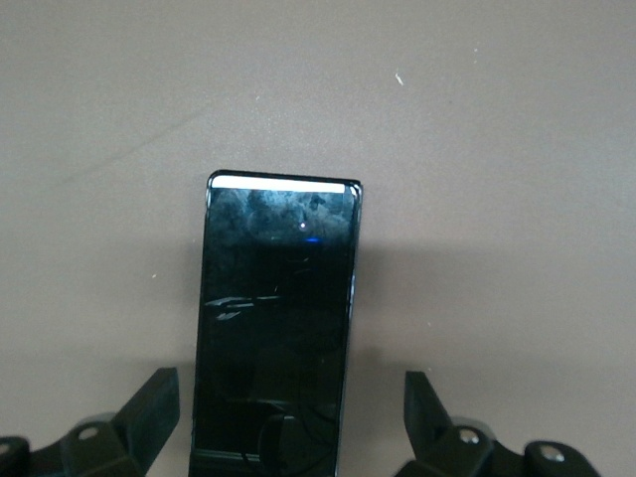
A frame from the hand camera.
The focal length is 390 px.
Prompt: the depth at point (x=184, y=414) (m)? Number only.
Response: 0.192

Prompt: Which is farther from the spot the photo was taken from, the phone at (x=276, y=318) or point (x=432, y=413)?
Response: phone at (x=276, y=318)

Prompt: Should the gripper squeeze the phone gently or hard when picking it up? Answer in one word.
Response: Gently

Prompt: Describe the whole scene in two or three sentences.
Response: A black smartphone with a glossy, reflective screen lies on a plain greyish-beige surface. Two black gripper fingers reach in from the bottom corners, one on either side of the phone. The surface has a few small pale marks and soft shadows on it.

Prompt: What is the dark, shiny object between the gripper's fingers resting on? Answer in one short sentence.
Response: It is resting on a plain greyish-beige surface.

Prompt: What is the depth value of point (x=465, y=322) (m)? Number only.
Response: 0.188

